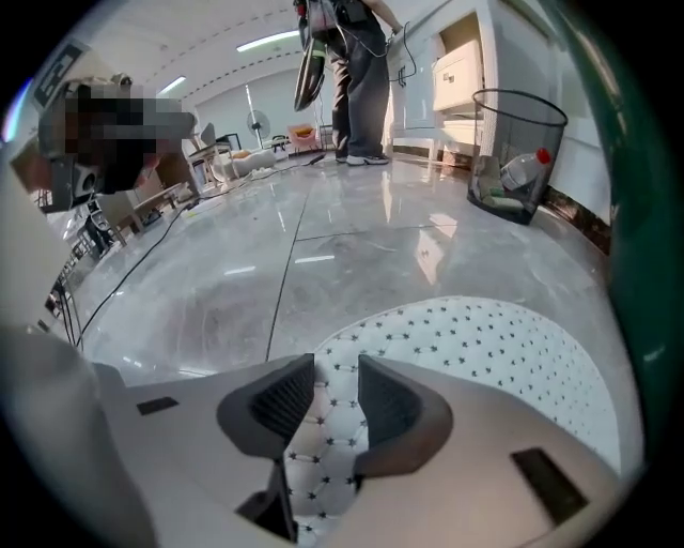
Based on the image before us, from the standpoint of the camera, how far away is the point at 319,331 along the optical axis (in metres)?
0.130

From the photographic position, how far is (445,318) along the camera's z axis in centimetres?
12.1

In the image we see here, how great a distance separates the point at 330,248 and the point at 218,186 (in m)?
2.075

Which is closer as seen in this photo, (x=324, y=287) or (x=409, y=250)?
(x=324, y=287)

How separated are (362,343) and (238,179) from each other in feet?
7.126

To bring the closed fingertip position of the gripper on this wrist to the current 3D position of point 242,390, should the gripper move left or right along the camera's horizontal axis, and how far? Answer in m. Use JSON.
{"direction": "left", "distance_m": 0.036}

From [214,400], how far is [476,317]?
0.185 metres

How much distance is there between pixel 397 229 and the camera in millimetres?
237

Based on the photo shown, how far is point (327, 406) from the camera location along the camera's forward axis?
0.087m

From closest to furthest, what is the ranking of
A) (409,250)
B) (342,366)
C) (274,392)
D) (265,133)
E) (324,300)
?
(274,392) < (342,366) < (324,300) < (409,250) < (265,133)

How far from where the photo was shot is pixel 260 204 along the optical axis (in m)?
0.429

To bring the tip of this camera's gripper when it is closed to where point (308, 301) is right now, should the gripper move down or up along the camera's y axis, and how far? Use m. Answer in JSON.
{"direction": "up", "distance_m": 0.030}

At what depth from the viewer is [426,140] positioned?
1080 mm

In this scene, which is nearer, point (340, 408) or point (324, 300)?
point (340, 408)

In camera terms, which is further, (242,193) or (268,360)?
(242,193)

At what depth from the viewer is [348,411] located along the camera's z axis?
0.274 feet

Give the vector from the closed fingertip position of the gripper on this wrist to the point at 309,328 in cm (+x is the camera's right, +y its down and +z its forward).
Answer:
(-1.9, -1.0, 2.7)

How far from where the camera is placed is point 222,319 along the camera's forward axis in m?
0.147

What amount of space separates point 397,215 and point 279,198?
35.7 cm

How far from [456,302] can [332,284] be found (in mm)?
123

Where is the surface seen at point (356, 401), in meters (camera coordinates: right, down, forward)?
(0.011, 0.079, 0.088)

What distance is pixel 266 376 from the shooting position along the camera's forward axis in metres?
0.073

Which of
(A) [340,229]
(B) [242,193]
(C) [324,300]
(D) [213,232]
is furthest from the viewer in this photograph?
(B) [242,193]

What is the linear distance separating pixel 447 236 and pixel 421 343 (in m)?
0.185

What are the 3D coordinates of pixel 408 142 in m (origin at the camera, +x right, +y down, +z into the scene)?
(0.754, -1.458, 1.381)

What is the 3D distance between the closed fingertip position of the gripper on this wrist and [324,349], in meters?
0.011

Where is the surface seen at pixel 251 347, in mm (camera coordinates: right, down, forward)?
(-75, 60, 123)
